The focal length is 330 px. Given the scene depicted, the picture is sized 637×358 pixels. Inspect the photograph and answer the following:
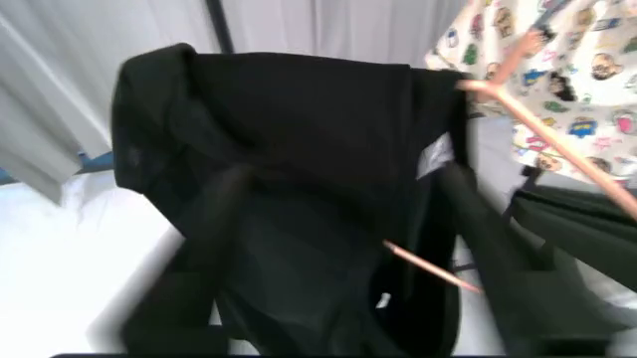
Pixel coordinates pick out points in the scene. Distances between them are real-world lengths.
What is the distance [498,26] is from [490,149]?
1037 mm

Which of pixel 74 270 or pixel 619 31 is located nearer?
pixel 619 31

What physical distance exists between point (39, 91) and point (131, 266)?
777 mm

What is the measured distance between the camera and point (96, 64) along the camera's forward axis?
1195 mm

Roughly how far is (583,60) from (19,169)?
1.800m

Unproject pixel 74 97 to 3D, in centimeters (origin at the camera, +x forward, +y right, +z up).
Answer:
(115.0, -87.6, 29.9)

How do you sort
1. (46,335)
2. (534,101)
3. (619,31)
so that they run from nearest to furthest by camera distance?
(619,31) → (534,101) → (46,335)

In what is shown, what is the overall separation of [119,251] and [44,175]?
487mm

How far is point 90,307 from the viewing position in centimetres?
119.1

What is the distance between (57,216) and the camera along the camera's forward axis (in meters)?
1.443

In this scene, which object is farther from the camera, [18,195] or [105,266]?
[18,195]

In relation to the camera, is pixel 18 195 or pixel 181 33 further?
pixel 18 195

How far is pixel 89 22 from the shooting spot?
1.090m

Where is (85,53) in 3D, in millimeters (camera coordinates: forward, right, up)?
(1151, -837, 461)

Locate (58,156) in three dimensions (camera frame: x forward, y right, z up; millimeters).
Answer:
(1416, -1149, 108)

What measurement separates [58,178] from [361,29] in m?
1.491

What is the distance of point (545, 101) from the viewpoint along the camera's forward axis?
643 millimetres

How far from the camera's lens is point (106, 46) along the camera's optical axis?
1.167 m

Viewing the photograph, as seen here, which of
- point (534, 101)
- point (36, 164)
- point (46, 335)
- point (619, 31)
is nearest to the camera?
point (619, 31)

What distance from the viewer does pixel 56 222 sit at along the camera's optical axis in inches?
56.11

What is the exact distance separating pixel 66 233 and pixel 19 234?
0.214 m

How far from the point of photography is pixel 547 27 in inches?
22.47

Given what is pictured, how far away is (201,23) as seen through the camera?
3.780 feet
